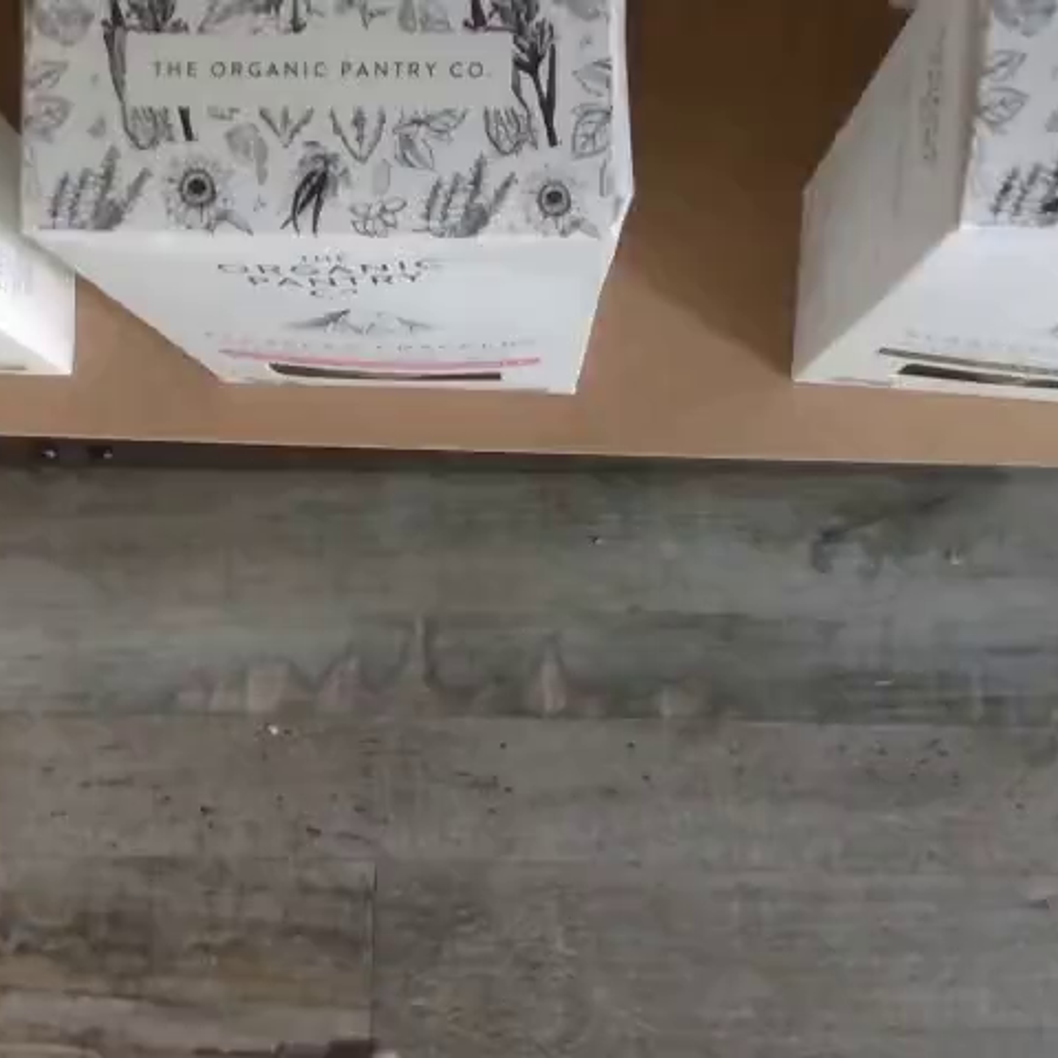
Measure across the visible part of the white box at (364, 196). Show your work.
Actual size: about 12.1 cm
Endpoints: (27, 196), (631, 196)
Size in the image = 631 - 27 = 604 px
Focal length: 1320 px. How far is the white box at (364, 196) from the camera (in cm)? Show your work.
Depth = focal length * actual size / size in the image = 1320 * 12.1 / 604 = 26.4 cm
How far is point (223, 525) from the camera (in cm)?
51.5
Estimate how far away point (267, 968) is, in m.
0.50
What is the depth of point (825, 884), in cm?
49.7
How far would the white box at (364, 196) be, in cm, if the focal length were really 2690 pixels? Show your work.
Depth = focal length * actual size / size in the image = 2690 * 12.1 / 604 = 53.9 cm
